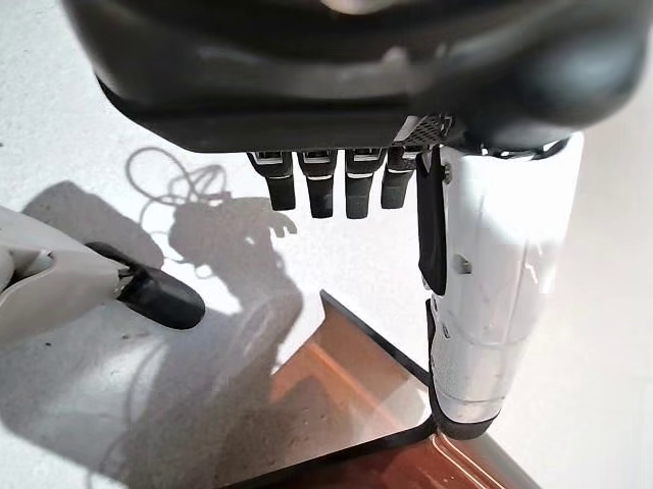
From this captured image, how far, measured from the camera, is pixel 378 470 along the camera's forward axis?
23.8cm

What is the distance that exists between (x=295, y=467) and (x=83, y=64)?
0.557 meters

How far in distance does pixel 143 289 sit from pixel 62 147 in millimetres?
220

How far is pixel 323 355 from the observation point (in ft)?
1.816

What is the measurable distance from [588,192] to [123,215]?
3.492 feet

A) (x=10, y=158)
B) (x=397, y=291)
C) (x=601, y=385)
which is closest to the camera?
(x=10, y=158)

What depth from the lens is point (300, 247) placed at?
0.550 m

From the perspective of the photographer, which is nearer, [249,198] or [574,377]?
[249,198]

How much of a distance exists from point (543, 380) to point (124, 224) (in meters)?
0.902

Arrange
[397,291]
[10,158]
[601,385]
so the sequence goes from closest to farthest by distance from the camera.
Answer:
[10,158] → [397,291] → [601,385]

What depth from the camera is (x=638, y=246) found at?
964 mm

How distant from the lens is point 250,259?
516mm

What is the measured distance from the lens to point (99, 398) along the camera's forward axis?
1.399 ft

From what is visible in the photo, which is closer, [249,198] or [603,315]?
[249,198]

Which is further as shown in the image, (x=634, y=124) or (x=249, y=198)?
(x=634, y=124)

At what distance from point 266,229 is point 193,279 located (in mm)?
131

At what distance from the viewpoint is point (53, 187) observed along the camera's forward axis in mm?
424

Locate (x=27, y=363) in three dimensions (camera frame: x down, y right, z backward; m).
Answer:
(0.150, -0.376, -0.401)

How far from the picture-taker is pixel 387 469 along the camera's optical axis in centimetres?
23.5

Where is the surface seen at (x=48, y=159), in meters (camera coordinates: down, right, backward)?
(-0.104, -0.369, -0.424)

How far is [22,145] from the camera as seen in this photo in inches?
16.32

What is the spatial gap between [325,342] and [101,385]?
0.316 metres

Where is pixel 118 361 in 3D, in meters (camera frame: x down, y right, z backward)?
(0.161, -0.287, -0.438)
